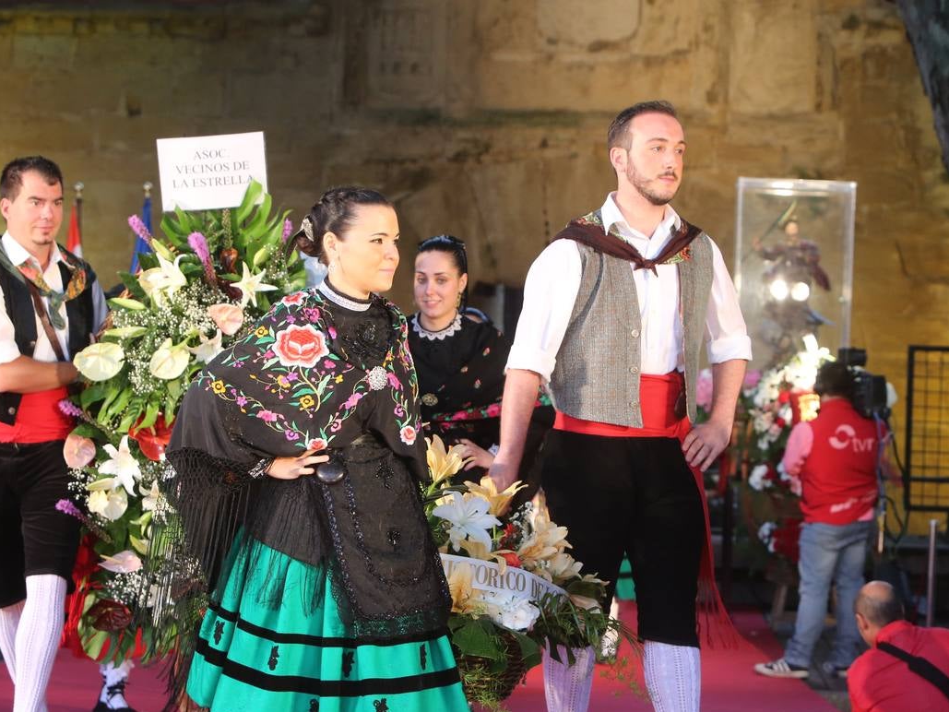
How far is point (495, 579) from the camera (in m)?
4.207
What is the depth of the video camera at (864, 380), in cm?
828.9
